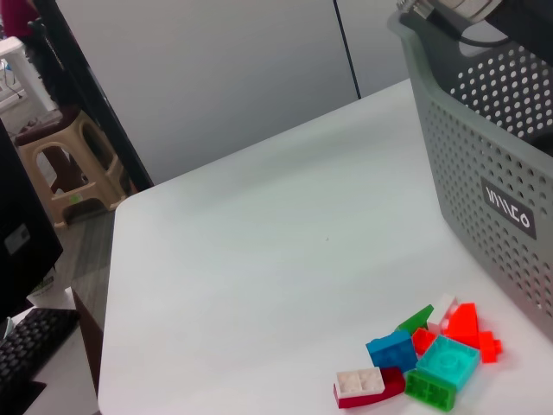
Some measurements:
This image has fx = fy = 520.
[request] In three-dimensional space, how far apart are the spot at pixel (x=251, y=47) and the spot at pixel (x=72, y=47) in metres? Leave out the unit.
[reply] 0.423
[request] What's the camera depth reading for the spot at pixel (x=251, y=47) in metres? Leave out the unit.
[reply] 0.829
[request] At what distance from the camera does the spot at pixel (x=275, y=114) appear in metres? Leave out the unit.
[reply] 0.888
[request] Of the two, the spot at pixel (x=391, y=174) and the spot at pixel (x=405, y=43), which one is farther back?
[reply] spot at pixel (x=391, y=174)
